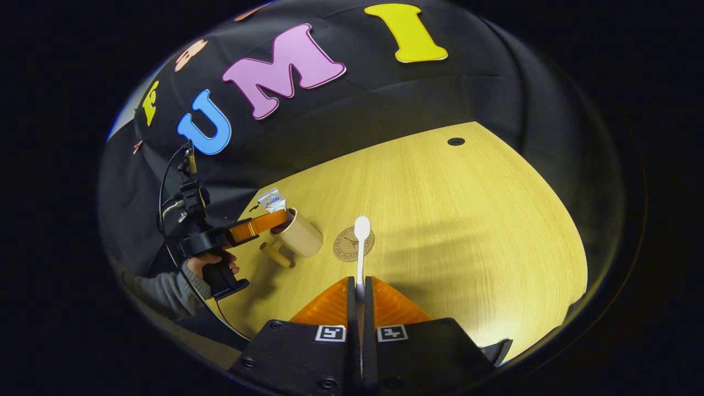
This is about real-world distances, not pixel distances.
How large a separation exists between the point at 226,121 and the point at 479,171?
2.737ft

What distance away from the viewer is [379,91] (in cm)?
43.5

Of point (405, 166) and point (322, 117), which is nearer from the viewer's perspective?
point (405, 166)

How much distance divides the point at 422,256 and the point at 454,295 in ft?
0.281

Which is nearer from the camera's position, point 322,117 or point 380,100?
point 380,100

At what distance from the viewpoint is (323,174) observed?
2.036 feet

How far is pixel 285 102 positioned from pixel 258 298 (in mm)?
653

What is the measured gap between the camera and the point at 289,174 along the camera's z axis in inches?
30.28

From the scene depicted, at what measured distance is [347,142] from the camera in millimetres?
615

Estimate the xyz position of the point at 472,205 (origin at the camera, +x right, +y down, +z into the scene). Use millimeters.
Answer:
(204, 5, 254)

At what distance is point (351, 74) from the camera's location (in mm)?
390

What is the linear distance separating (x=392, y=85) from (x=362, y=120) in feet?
0.574

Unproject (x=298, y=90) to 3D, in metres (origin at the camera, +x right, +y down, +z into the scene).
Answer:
(-0.173, -0.404, 0.433)

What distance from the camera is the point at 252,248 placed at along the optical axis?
50.4cm

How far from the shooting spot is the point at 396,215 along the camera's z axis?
0.327m

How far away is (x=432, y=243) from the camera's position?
247mm

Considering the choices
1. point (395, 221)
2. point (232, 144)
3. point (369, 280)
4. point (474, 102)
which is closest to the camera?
point (369, 280)

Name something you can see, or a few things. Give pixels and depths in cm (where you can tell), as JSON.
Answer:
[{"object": "pale cup", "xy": [300, 236], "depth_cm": 31.5}, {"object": "wooden desktop", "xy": [467, 231], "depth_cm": 22.7}, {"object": "toothpaste", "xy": [272, 199]}, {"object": "round coaster", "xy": [346, 245], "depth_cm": 32.8}, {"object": "grey sleeve", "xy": [165, 291]}]
